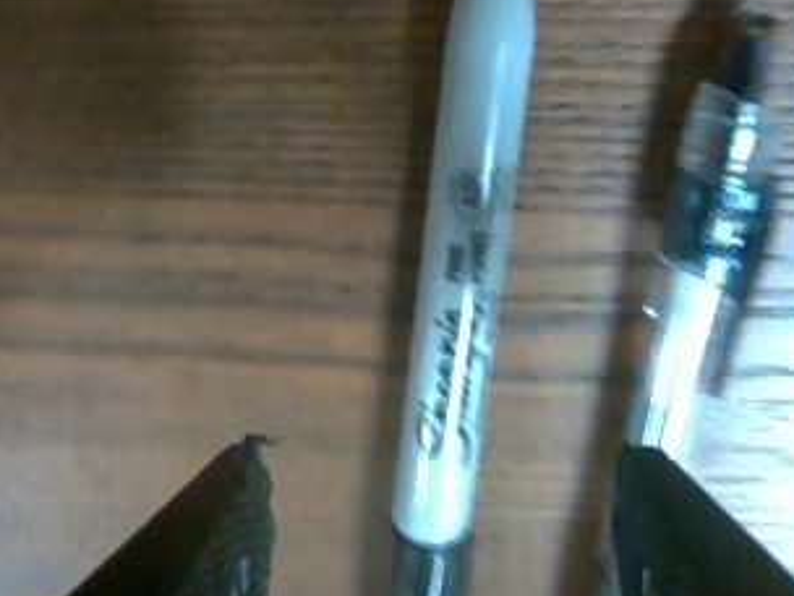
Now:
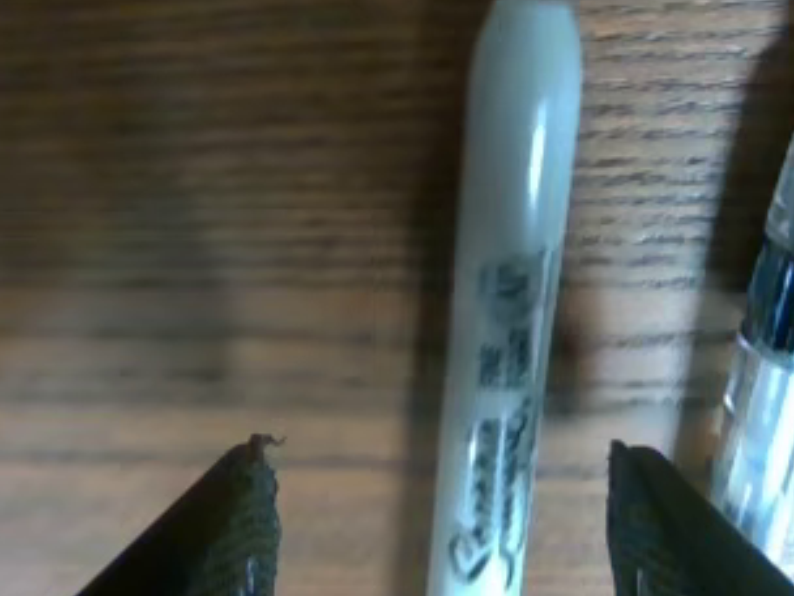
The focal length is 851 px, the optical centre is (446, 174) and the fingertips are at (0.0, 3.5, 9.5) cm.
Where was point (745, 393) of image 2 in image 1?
[664, 302]
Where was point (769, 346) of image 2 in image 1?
[681, 259]
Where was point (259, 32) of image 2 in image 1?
out of view
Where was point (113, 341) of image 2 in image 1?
[146, 244]
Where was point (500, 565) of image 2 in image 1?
[456, 443]
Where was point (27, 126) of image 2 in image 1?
[91, 58]
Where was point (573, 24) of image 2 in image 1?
out of view
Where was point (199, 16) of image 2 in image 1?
out of view
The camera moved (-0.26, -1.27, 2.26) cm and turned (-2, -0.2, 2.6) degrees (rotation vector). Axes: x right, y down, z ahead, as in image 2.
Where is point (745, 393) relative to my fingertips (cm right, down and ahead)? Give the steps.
Match in image 1: (664, 302)
Lens distortion: small
Without the rotation = (664, 302) rotated by (2, 0.2, -2.6) degrees = (671, 262)
Shift in y = 262 − 393 = -131 px
Pixels from centre = 262 − 174 = 88 px
Depth = (focal length × move down − pixels from centre × move ahead) ÷ shift = (851 × (-1.27) − 88 × 2.26) ÷ (-131) = (-1080.77 − 198.88) ÷ (-131) = -1279.65 ÷ (-131) = 9.8 cm
Right of the camera = (x − centre x) × depth ÷ focal length = (745 − 446) × 9.8 ÷ 851 = 3.4 cm
Down from the camera = (y − centre y) × depth ÷ focal length = (393 − 174) × 9.8 ÷ 851 = 2.5 cm
From the fingertips = (right, down, depth) − fingertips = (3.4, 2.5, 9.8) − (0.0, 3.5, 9.5) = (3.4, -1.0, 0.3) cm
Between the fingers? maybe
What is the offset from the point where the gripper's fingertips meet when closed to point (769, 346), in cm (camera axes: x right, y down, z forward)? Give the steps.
Match in image 1: (681, 259)
Lens distortion: small
Without the rotation = (681, 259) rotated by (2, 0.2, -2.6) degrees = (687, 218)
Shift in y = 218 − 346 = -128 px
Pixels from centre = 218 − 174 = 44 px
Depth = (focal length × move down − pixels from centre × move ahead) ÷ shift = (851 × (-1.27) − 44 × 2.26) ÷ (-128) = (-1080.77 − 99.44) ÷ (-128) = -1180.21 ÷ (-128) = 9.2 cm
Right of the camera = (x − centre x) × depth ÷ focal length = (769 − 446) × 9.2 ÷ 851 = 3.5 cm
Down from the camera = (y − centre y) × depth ÷ focal length = (346 − 174) × 9.2 ÷ 851 = 1.9 cm
From the fingertips = (right, down, depth) − fingertips = (3.5, 1.9, 9.2) − (0.0, 3.5, 9.5) = (3.5, -1.6, -0.3) cm
Between the fingers? maybe
